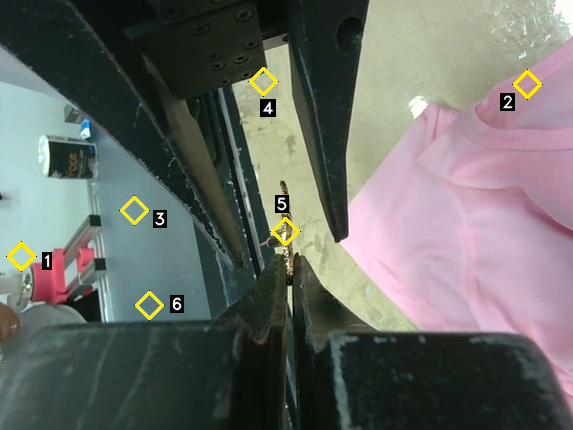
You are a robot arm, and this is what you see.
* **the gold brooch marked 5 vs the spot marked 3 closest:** gold brooch marked 5
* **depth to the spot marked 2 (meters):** 0.237
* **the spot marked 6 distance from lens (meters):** 0.657
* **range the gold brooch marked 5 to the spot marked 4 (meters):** 0.365
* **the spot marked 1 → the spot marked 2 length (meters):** 2.490
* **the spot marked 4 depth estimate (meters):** 0.448
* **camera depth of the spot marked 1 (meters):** 2.041
